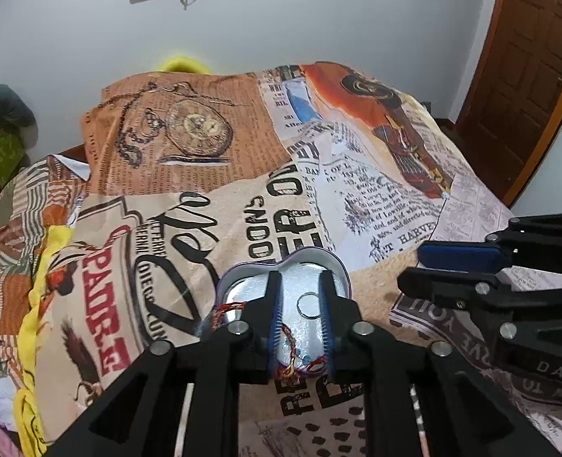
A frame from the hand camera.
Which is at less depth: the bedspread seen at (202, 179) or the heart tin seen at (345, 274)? The heart tin
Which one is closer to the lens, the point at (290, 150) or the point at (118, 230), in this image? The point at (118, 230)
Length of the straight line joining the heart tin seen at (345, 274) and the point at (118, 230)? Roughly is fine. About 12 inches
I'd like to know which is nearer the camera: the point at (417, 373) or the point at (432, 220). The point at (417, 373)
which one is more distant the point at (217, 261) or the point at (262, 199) The point at (262, 199)
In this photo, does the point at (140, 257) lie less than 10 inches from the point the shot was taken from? Yes
